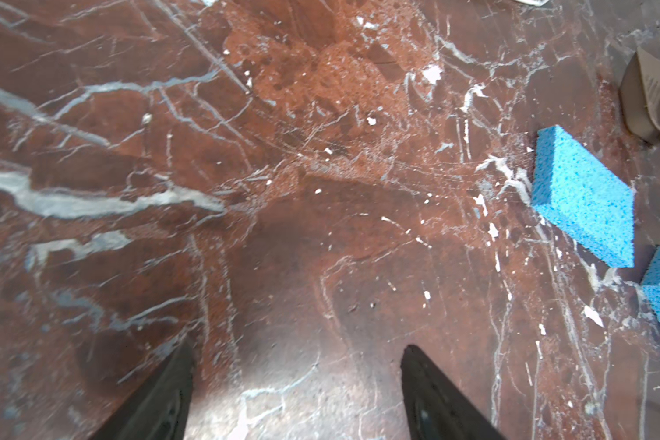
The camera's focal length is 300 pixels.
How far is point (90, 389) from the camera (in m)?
0.121
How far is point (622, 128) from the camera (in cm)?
34.7
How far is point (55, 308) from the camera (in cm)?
12.1
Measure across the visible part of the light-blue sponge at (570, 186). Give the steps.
Real span ≈ 12.4 cm
Endpoints: (536, 157), (633, 242)
Span in pixels = √((633 − 536)² + (242 − 157)²) = 129 px
